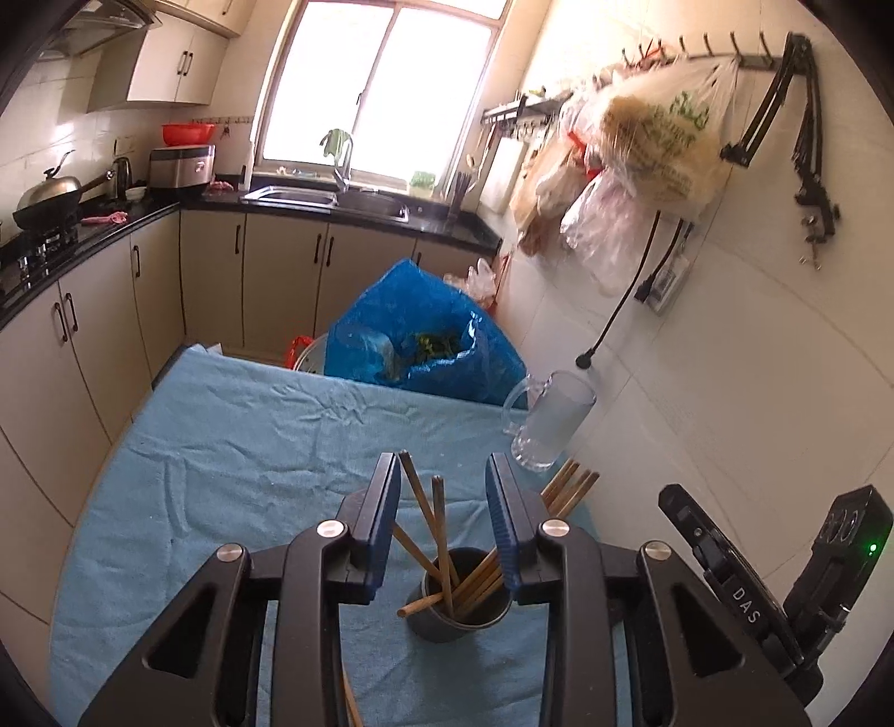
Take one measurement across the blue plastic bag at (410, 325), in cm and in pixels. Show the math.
Physical span ≈ 40.4 cm
Endpoints: (343, 314), (511, 343)
Span in the image = √((511 - 343)² + (343 - 314)²) = 170 px
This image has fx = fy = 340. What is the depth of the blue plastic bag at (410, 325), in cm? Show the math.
Depth = focal length × physical span / span in the image = 340 × 40.4 / 170 = 80.8 cm
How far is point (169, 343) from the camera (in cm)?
126.3
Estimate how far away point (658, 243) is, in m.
0.527
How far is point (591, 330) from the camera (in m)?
0.735
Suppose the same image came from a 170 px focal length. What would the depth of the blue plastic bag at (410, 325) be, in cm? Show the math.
Depth = focal length × physical span / span in the image = 170 × 40.4 / 170 = 40.4 cm
